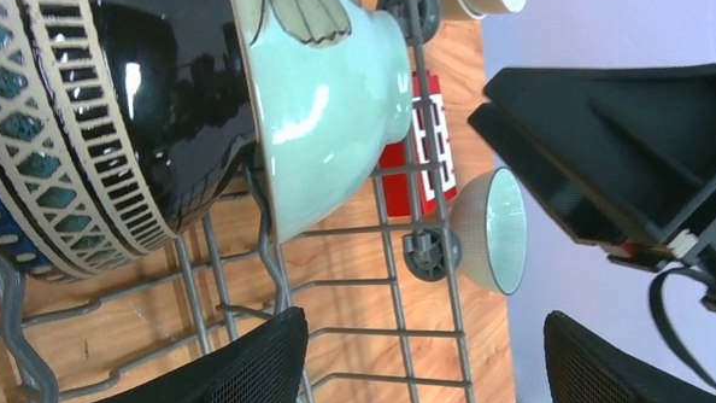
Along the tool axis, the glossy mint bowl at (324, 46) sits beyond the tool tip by 7 centimeters.
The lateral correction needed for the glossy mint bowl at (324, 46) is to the left.
